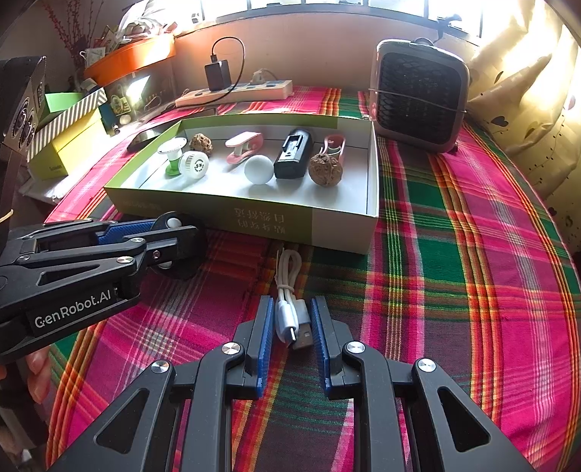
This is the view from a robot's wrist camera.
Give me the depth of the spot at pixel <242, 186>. roughly 20.4 cm
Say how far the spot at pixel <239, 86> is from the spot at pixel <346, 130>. roughly 32.6 cm
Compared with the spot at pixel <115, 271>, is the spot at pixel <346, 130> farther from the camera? yep
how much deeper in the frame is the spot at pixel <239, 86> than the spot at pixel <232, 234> roughly 24.8 cm
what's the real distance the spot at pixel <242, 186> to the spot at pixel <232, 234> roughly 5.7 cm
